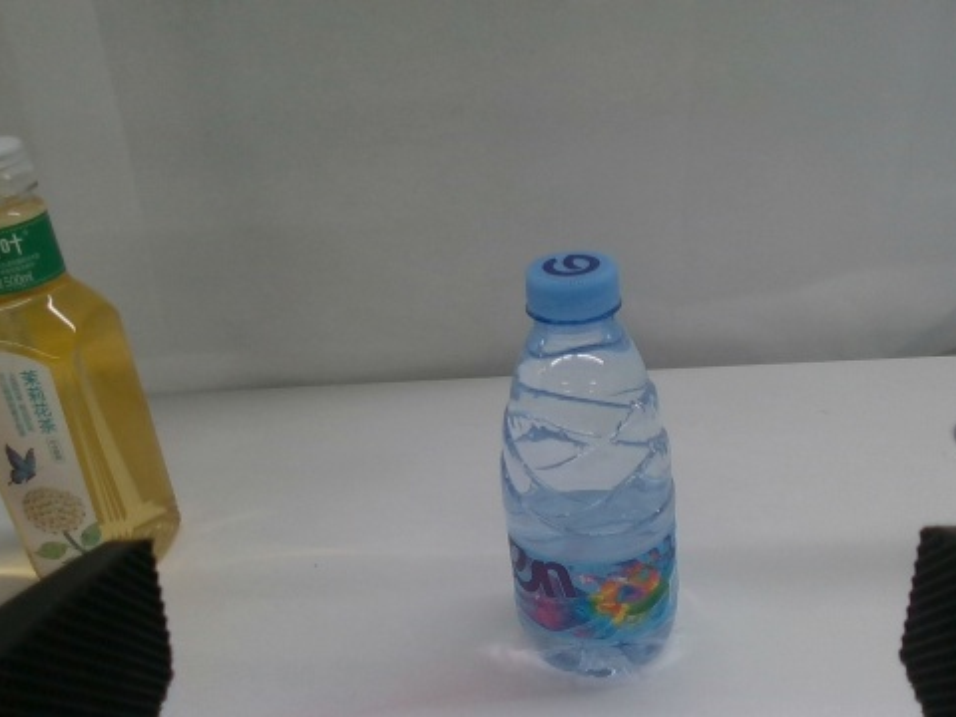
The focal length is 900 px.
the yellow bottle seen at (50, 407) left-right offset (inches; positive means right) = -7.8
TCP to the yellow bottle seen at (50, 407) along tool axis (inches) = 9.8
